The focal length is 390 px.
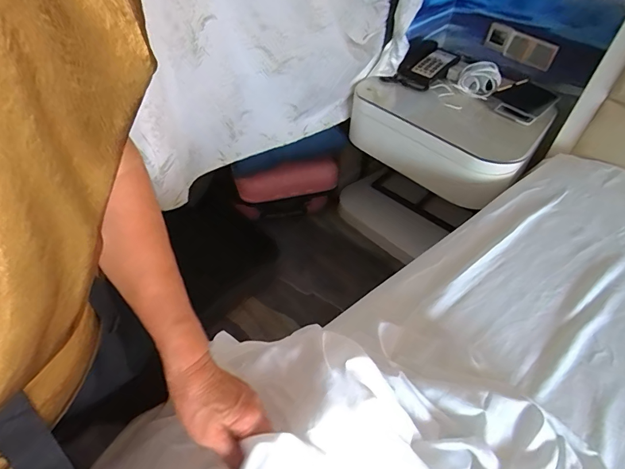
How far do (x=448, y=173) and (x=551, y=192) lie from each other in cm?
28.5

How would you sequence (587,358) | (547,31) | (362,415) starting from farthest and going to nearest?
(547,31), (587,358), (362,415)

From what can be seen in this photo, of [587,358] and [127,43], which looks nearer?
[127,43]

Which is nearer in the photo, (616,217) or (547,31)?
(616,217)

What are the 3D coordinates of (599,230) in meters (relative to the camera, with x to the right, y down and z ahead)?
(0.735, -0.011, 1.011)

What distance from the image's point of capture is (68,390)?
345mm

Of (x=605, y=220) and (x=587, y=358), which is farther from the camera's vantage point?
(x=605, y=220)

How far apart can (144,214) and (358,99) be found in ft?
3.637

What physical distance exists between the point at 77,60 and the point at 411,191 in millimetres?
1568

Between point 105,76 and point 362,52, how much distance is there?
120.1 cm

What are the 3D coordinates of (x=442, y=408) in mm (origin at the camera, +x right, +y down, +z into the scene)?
(203, 271, 615)

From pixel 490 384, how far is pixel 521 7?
1.479 metres

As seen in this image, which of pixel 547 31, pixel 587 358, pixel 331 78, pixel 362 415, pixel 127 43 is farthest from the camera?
pixel 547 31

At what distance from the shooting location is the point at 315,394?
1.517 ft

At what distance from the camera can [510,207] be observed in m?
1.080

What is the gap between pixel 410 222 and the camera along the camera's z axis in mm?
1685

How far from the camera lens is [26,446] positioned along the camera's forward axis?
309 millimetres

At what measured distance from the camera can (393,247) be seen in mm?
1623

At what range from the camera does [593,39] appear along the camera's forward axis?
1361mm

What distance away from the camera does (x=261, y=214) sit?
1590 millimetres

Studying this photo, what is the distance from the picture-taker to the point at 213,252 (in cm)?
147.5

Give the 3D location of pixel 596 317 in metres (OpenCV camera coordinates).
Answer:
(0.603, 0.176, 0.838)

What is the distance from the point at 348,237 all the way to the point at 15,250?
4.851 ft
